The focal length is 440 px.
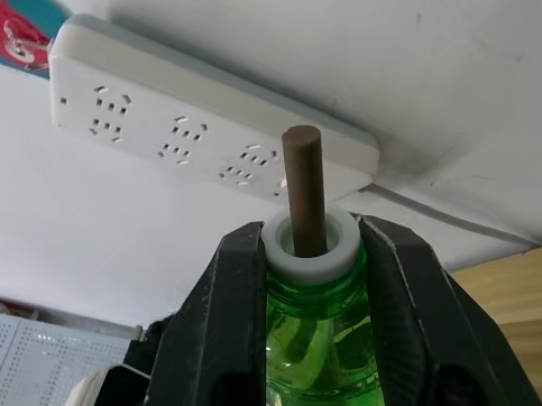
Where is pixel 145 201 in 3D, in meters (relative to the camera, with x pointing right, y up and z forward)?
(-0.111, 0.002, 0.389)

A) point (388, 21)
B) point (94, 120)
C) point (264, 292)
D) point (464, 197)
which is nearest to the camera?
point (264, 292)

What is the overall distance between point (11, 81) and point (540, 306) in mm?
398

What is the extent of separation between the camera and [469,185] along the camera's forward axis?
289 millimetres

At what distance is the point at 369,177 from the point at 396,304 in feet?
0.59

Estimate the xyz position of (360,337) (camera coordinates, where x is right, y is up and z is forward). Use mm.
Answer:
(19, -28, 91)

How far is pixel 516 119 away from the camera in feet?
0.75

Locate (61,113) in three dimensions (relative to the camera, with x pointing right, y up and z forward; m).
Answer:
(-0.117, 0.050, 0.241)

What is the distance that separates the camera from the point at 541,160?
0.833 ft

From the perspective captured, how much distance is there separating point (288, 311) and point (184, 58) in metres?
0.17

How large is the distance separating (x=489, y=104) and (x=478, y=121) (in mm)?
14

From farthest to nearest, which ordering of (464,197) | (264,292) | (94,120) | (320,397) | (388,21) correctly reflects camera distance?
(464,197), (94,120), (388,21), (320,397), (264,292)

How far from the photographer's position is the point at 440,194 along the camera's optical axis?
304 mm

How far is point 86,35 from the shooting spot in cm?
20.7

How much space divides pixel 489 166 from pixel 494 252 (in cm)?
13.9

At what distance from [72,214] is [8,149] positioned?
117mm

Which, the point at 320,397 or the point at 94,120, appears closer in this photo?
the point at 320,397

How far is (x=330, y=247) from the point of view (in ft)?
0.31

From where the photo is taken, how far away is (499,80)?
0.685ft

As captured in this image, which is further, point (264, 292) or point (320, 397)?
point (320, 397)

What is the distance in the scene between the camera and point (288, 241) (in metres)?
0.09

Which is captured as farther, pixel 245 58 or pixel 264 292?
pixel 245 58

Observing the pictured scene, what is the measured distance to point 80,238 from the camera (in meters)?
0.51
